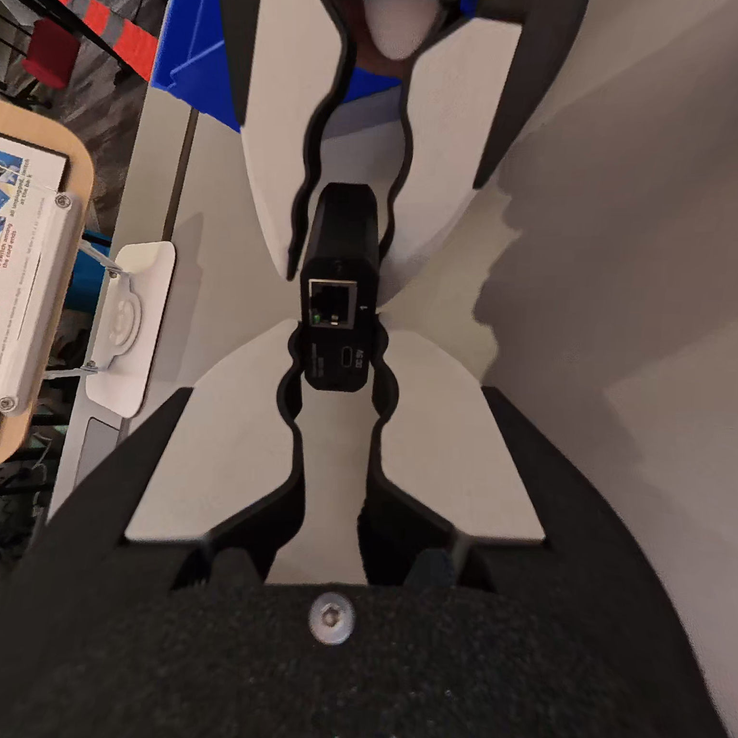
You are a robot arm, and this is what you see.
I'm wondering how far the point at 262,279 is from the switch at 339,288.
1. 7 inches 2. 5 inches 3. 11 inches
3

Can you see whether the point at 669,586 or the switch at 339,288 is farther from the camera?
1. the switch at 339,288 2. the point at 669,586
2

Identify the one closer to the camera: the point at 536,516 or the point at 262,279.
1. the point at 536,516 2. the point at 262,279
1

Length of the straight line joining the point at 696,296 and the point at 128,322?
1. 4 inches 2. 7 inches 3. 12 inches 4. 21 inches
4

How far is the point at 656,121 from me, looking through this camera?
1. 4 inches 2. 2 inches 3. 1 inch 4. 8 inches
4

